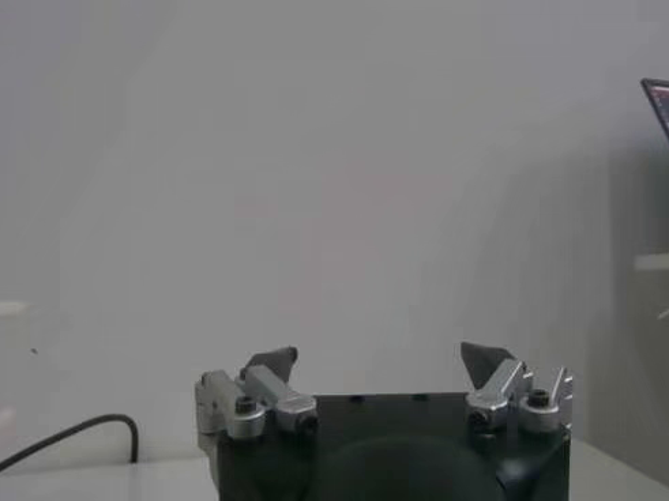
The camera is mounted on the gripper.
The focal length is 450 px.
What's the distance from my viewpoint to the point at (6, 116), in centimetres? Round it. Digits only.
52
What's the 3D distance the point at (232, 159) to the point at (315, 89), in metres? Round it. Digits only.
0.14
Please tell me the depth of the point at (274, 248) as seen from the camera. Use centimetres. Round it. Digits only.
55
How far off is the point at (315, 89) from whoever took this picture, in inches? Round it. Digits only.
22
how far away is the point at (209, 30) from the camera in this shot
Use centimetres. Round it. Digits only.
55
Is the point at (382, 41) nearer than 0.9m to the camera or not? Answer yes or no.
Yes
